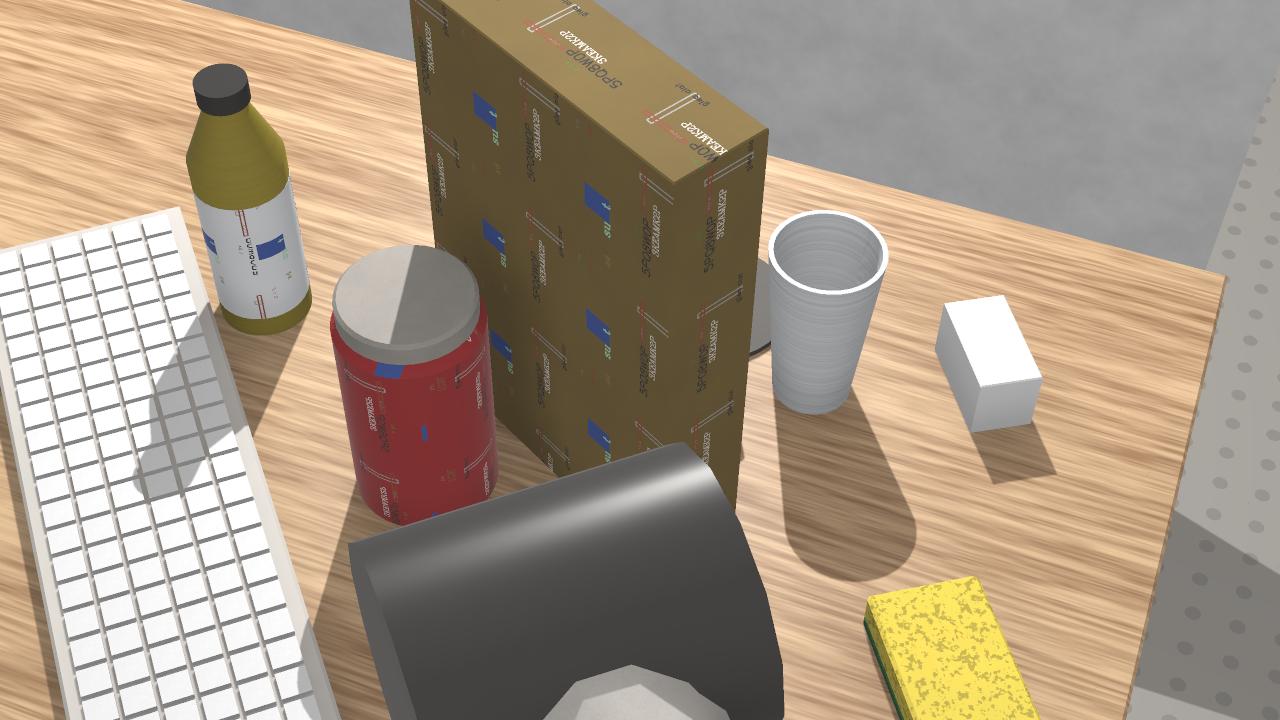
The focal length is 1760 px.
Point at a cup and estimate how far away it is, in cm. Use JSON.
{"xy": [816, 317], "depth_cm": 97.5}
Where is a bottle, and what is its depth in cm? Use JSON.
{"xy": [246, 207], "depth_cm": 100.6}
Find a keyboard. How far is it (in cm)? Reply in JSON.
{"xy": [147, 487], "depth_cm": 98.5}
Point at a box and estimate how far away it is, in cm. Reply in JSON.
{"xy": [595, 227], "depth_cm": 82.8}
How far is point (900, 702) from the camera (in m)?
0.904
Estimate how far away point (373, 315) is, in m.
0.889
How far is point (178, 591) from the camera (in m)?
0.939
